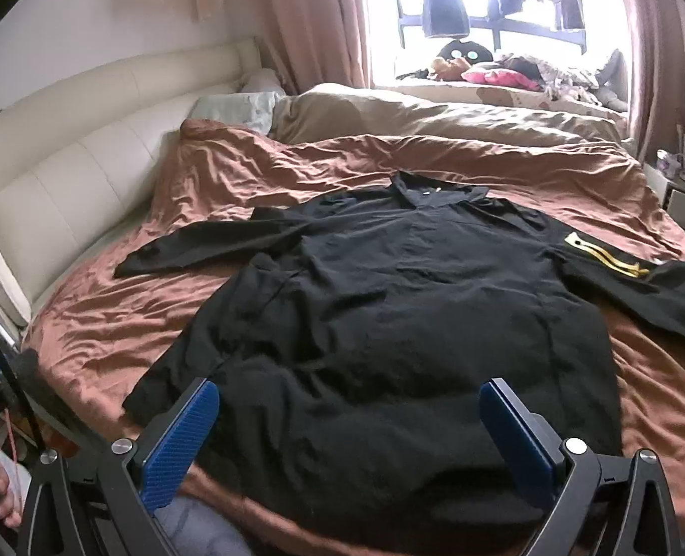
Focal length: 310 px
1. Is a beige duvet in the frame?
yes
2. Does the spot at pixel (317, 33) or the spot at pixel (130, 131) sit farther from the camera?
spot at pixel (317, 33)
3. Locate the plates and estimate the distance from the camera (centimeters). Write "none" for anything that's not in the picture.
none
